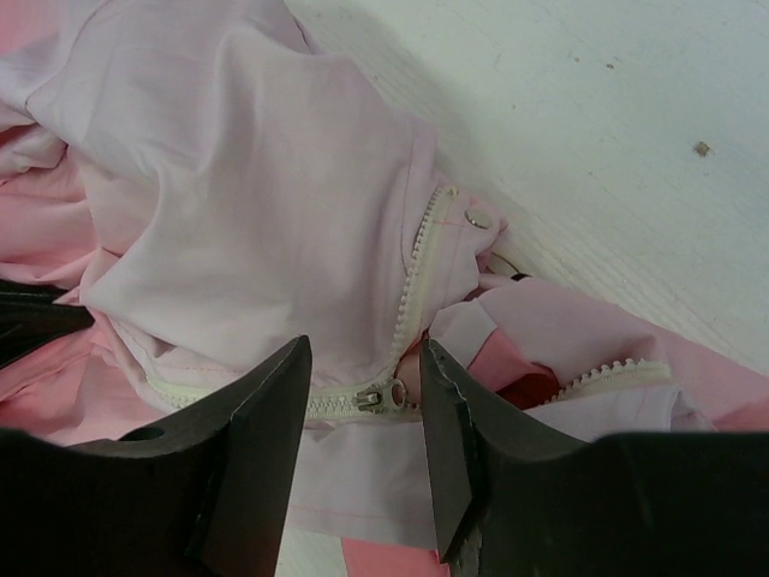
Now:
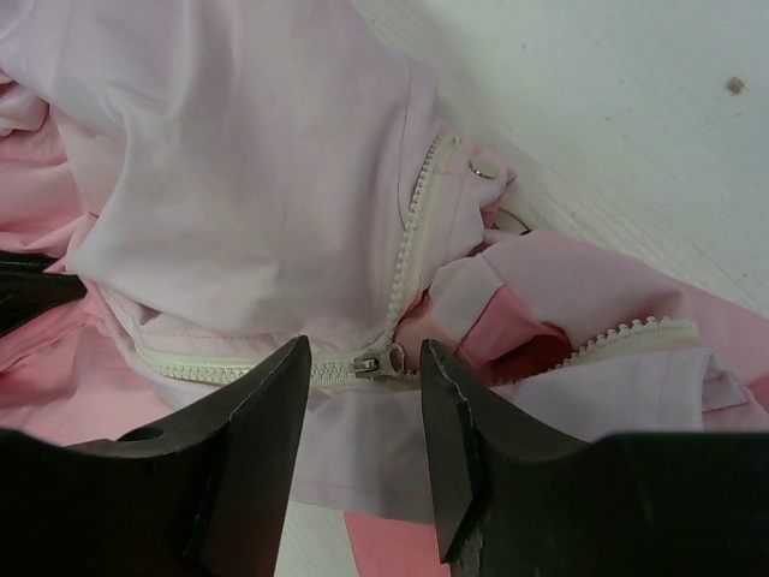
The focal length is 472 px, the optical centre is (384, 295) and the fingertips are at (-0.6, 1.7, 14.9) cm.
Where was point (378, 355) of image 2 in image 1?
[380, 390]
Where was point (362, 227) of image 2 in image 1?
[367, 271]
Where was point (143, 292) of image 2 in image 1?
[160, 327]
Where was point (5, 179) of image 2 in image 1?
[21, 215]
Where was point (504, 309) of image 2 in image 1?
[497, 350]
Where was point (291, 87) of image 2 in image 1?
[305, 144]
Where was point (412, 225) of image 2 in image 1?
[414, 271]
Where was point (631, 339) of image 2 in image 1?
[612, 378]
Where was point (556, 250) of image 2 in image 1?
[545, 296]
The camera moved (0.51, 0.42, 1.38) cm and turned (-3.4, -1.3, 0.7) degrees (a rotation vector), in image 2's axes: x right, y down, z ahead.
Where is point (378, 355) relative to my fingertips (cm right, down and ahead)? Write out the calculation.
Same point in image 1: (380, 390)
Lens distortion: small
With the camera's turn undone = (380, 390) rotated by (3.4, 1.3, -0.7) degrees = (392, 361)
Disparity in x = 392 - 378 = 14 px
Pixels from centre = 392 - 384 = 8 px
Depth = (focal length * move right - pixels from centre * move ahead) / disparity = (472 * 0.51 - 8 * 1.38) / 14 = (240.72 - 11.04) / 14 = 229.68 / 14 = 16.4 cm
Right of the camera = (x - centre x) * depth / focal length = (378 - 384) * 16.4 / 472 = -0.2 cm
Down from the camera = (y - centre y) * depth / focal length = (355 - 295) * 16.4 / 472 = 2.1 cm
Offset = (right, down, depth) - fingertips = (-0.2, 2.1, 16.4) - (-0.6, 1.7, 14.9) = (0.4, 0.4, 1.5) cm
Is that point where the fingertips would close? maybe
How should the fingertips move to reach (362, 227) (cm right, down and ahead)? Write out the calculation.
Same point in image 1: (367, 271)
Lens distortion: small
With the camera's turn undone = (367, 271) rotated by (3.4, 1.3, -0.7) degrees = (377, 243)
Disparity in y = 243 - 227 = 16 px
Pixels from centre = 243 - 295 = -52 px
Depth = (focal length * move down - pixels from centre * move ahead) / disparity = (472 * 0.42 - (-52) * 1.38) / 16 = (198.24 - (-71.76)) / 16 = 270 / 16 = 16.9 cm
Right of the camera = (x - centre x) * depth / focal length = (362 - 384) * 16.9 / 472 = -0.8 cm
Down from the camera = (y - centre y) * depth / focal length = (227 - 295) * 16.9 / 472 = -2.4 cm
Offset = (right, down, depth) - fingertips = (-0.8, -2.4, 16.9) - (-0.6, 1.7, 14.9) = (-0.2, -4.1, 2.0) cm
Is that point where the fingertips would close? no
